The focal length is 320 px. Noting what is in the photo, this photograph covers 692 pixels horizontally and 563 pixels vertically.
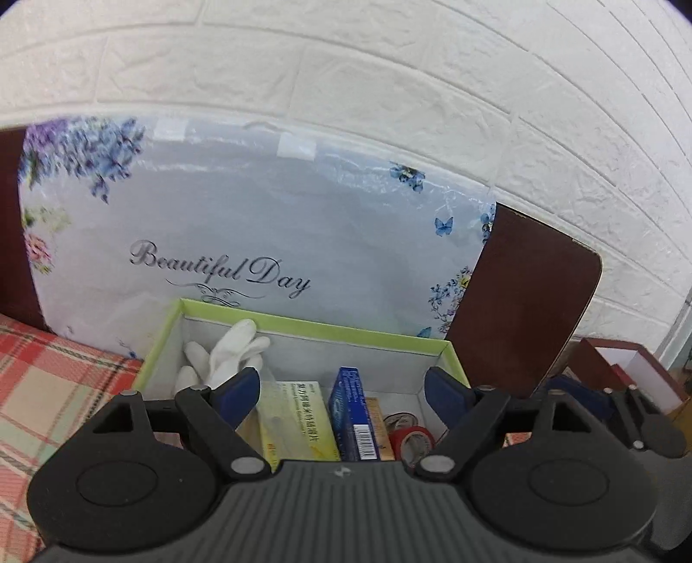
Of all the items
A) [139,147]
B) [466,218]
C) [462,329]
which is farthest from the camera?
[462,329]

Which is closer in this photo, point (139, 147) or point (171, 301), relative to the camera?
point (139, 147)

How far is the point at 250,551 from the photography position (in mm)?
37

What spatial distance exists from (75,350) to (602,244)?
0.684m

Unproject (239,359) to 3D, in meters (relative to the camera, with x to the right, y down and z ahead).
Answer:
(-0.091, 0.059, 0.275)

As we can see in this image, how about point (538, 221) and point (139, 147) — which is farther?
point (538, 221)

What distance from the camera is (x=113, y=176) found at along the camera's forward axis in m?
0.214

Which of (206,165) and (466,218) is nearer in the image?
(206,165)

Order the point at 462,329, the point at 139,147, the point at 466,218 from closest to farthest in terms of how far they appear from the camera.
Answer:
1. the point at 139,147
2. the point at 466,218
3. the point at 462,329

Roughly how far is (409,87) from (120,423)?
29.2cm

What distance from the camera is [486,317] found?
1.081ft

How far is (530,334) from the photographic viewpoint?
1.152 ft

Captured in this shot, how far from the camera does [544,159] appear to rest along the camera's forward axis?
0.874ft

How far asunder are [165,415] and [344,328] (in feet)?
0.749

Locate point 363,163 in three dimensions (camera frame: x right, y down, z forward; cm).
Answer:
(1.8, -10.3, 24.2)

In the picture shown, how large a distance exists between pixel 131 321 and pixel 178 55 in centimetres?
26.7

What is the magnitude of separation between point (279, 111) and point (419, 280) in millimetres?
197

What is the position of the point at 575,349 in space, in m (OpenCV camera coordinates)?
(0.365, 0.088, 0.397)

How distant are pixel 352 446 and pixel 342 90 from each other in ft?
0.952

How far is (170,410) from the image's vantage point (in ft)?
0.278

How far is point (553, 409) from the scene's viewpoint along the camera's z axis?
0.252 feet

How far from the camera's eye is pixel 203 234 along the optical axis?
0.253 meters

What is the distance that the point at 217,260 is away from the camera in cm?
26.7
